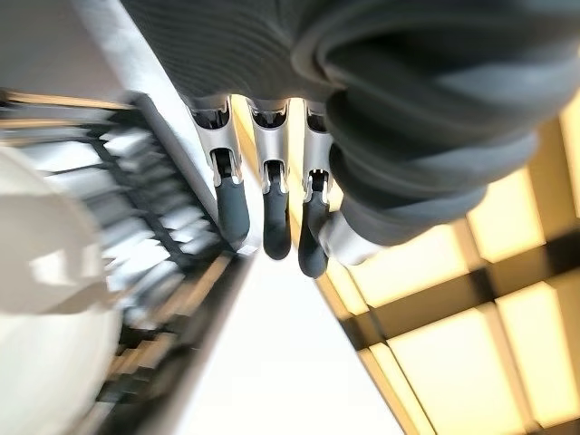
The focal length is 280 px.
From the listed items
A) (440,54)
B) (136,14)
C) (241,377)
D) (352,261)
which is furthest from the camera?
(241,377)

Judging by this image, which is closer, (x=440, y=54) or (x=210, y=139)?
(x=440, y=54)

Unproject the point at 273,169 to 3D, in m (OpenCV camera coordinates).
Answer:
(-0.010, -0.029, 0.130)

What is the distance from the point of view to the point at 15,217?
175 mm

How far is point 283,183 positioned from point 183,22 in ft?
0.246

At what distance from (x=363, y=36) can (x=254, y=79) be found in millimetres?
38

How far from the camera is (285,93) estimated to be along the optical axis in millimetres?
82

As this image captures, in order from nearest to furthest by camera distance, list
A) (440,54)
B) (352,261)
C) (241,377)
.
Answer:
(440,54)
(352,261)
(241,377)

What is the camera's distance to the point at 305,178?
12.4cm

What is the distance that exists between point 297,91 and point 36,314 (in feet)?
0.668

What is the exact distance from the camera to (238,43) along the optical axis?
6.4 centimetres

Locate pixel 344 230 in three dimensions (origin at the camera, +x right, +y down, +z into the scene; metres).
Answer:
(0.016, -0.001, 0.088)

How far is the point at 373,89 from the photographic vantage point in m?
0.050

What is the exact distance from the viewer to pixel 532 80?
4.2cm

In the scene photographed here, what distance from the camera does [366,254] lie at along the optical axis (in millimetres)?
90

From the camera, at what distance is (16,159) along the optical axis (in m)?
0.172

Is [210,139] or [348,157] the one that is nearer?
[348,157]

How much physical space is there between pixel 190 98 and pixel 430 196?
0.258 feet

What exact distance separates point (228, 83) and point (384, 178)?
53 mm

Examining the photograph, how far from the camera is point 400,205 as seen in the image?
0.209 feet

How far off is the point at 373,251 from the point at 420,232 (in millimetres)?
20

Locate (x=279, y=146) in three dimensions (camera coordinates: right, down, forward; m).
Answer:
(-0.007, -0.038, 0.125)
